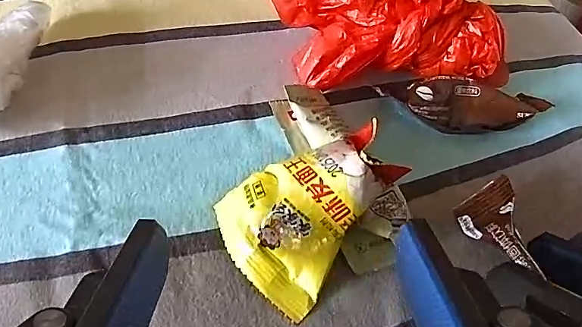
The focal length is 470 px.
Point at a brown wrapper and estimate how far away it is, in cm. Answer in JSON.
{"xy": [452, 104], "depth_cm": 19.9}
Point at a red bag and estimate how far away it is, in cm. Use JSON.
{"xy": [372, 18], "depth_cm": 18.9}
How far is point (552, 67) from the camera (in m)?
0.26
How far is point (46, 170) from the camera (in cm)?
15.5
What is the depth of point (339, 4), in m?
0.19
